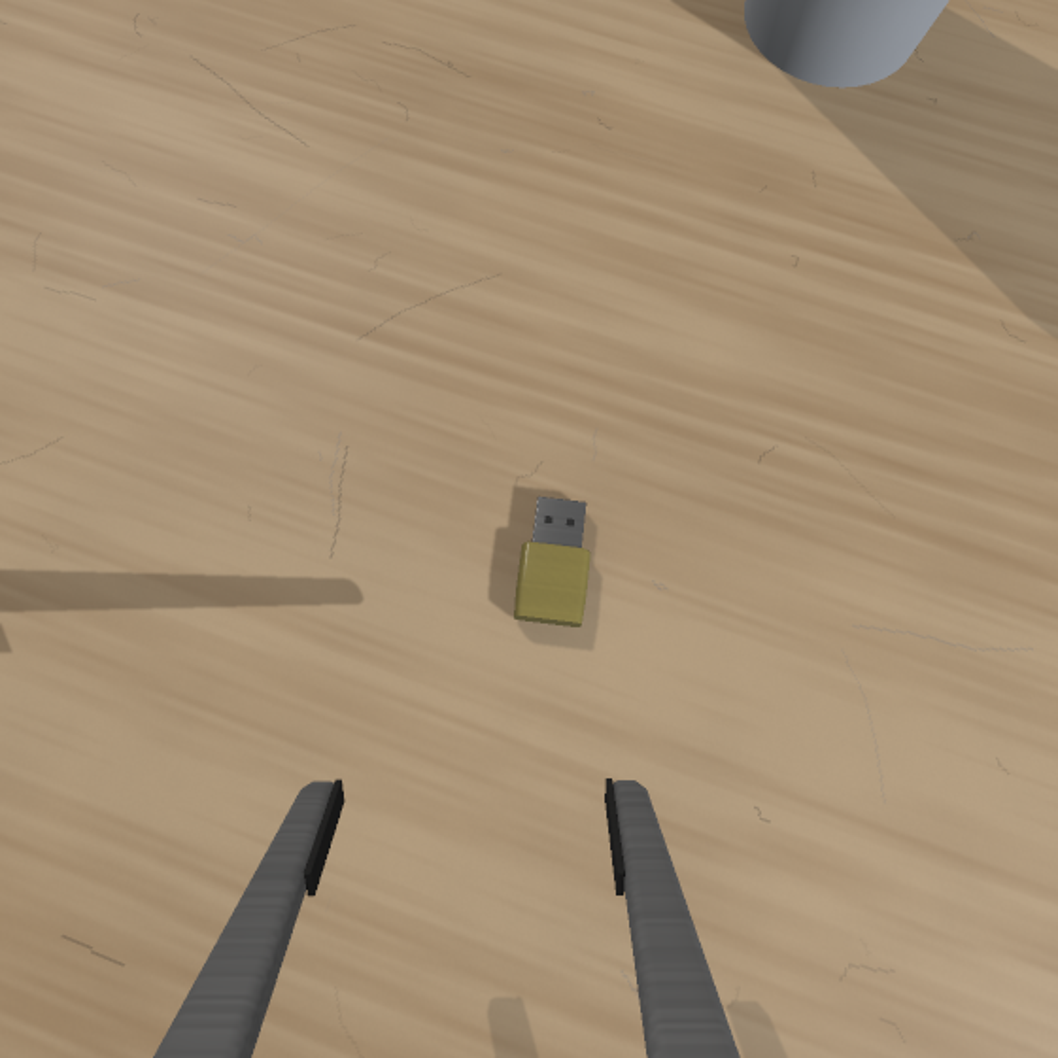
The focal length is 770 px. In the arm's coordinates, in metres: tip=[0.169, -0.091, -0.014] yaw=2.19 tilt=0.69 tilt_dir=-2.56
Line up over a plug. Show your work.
Plug: at (554, 565)
Spot straight below the gripper: (485, 779)
Gap right in the picture ≈ 0.016 m
Gap up in the picture ≈ 0.048 m
Picture right, in the arm's axes = (cos(yaw), sin(yaw)) = (cos(2.19), sin(2.19)) = (-0.580, 0.814)
Picture up, in the arm's axes = (-sin(yaw), cos(yaw)) = (-0.814, -0.580)
Move = gap right × picture right + gap up × picture up = 0.016 × (-0.580, 0.814) + 0.048 × (-0.814, -0.580) = (-0.048, -0.015) m
New position = tip + move = (0.169, -0.091) + (-0.048, -0.015) = (0.121, -0.106) m
Length of the move = √((-0.048)² + (-0.015)²) = 0.050 m
Lined up already (within 0.02 m)? 0.050 ≥ 0.02, so no
